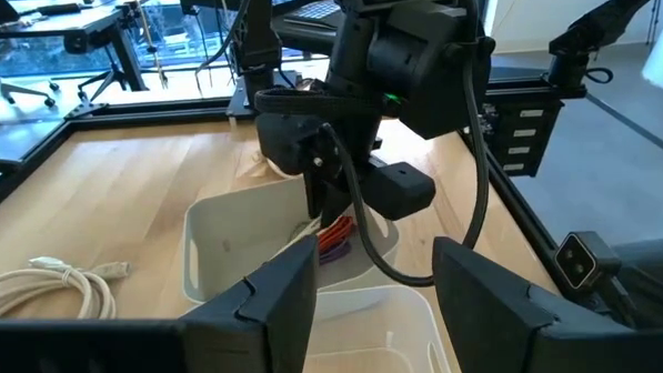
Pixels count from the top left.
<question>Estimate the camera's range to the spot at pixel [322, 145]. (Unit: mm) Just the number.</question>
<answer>277</answer>
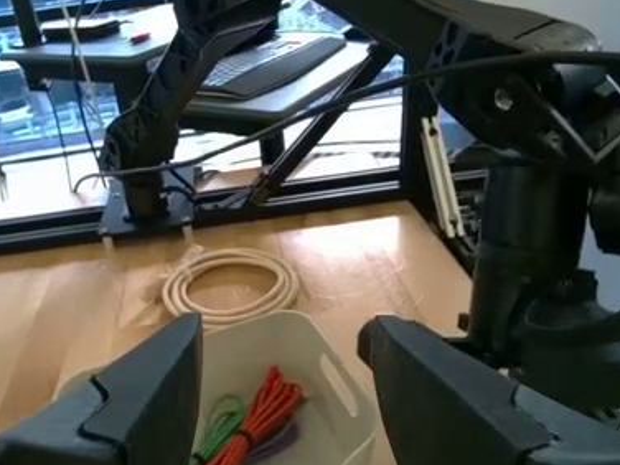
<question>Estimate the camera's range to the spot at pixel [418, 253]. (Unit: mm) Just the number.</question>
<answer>651</answer>
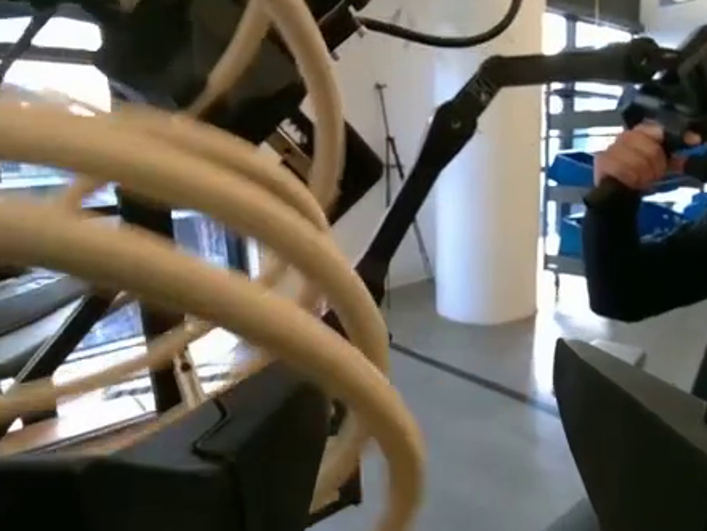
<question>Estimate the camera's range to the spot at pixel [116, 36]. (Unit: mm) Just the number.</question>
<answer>231</answer>
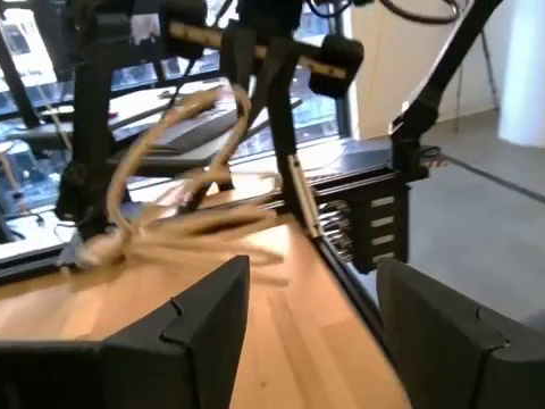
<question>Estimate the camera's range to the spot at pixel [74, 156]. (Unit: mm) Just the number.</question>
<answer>559</answer>
